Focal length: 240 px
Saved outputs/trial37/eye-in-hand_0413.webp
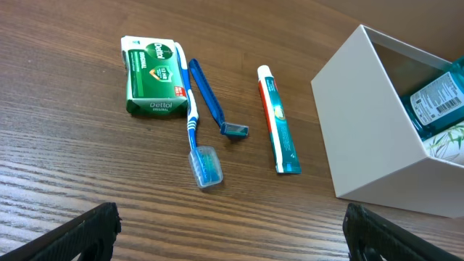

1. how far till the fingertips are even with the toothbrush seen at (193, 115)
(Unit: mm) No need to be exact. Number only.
147
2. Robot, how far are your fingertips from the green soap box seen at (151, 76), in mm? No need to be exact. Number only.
171
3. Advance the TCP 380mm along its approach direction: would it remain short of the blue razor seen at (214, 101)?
Nope.
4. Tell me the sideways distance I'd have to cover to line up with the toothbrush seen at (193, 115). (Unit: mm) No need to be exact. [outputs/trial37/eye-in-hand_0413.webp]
38 left
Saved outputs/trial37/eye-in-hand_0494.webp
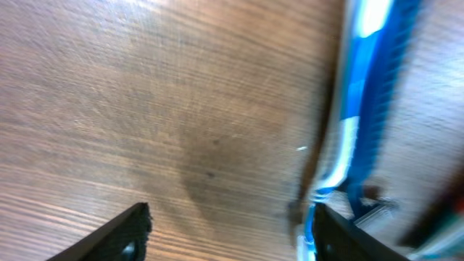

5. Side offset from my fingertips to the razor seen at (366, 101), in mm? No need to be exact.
56 right
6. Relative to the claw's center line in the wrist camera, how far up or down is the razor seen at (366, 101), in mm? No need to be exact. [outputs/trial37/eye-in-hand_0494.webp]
41 up
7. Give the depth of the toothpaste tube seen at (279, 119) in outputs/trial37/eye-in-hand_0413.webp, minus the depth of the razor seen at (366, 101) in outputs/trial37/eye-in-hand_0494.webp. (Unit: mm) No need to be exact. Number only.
172
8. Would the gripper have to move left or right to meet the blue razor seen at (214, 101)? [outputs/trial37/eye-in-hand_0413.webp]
left
